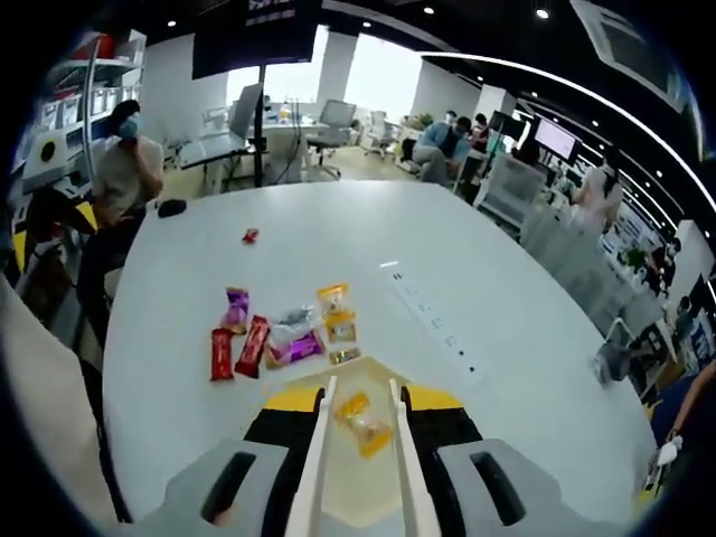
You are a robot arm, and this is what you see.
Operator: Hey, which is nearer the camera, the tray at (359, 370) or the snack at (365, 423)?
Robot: Should be the snack.
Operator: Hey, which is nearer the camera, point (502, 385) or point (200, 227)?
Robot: Should be point (502, 385).
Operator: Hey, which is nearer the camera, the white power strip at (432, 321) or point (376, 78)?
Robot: Should be the white power strip at (432, 321).
